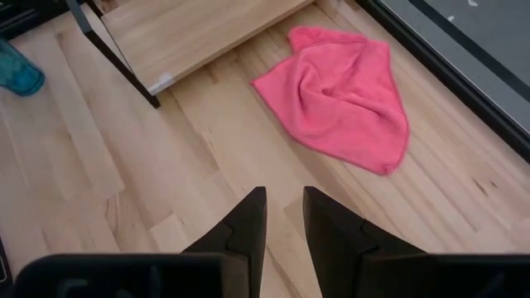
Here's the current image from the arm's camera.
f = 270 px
The sideways correction needed to align the end effector with the pink cloth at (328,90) is 4 inches to the right.
The pink cloth lies ahead of the gripper tips, along the gripper axis, by 14 inches.
